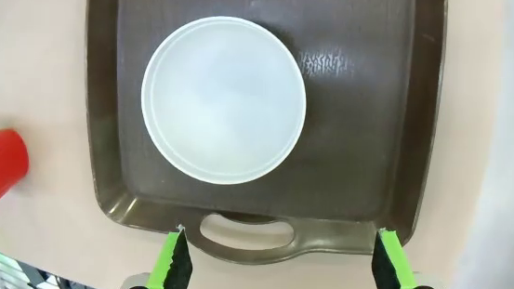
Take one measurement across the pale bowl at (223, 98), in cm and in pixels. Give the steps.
True size ≈ 11.4 cm
Edges: (224, 17), (224, 184)
Size in pixels = 184 - 17 = 167 px
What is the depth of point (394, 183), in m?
0.278
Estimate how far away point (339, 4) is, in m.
0.243
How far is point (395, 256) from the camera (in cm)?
11.4
